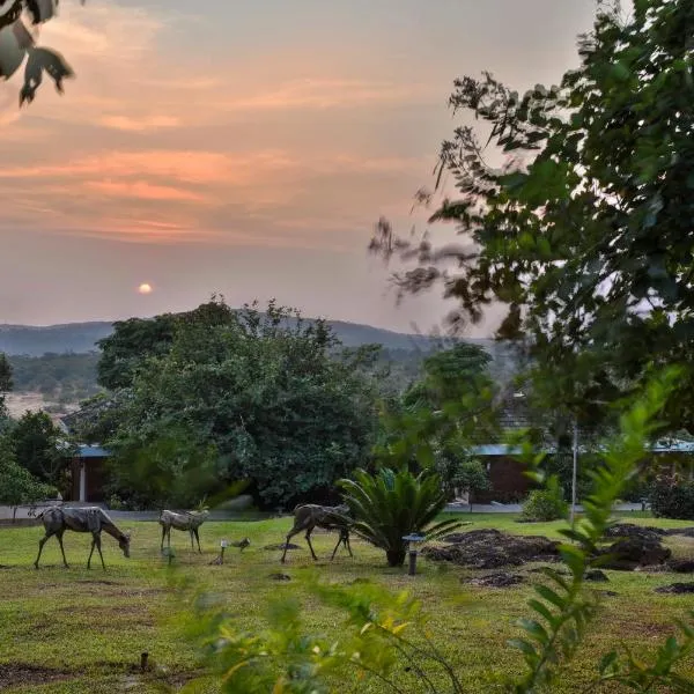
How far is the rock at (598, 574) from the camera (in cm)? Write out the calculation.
Endpoints: (584, 578), (608, 578)
Physical size ~ 26.0 cm
Size in the image = 608 - 584 = 24 px
Focal length ~ 980 px
Distance = focal length * physical size / size in the image = 980 * 26.0 / 24 = 1061.7 cm
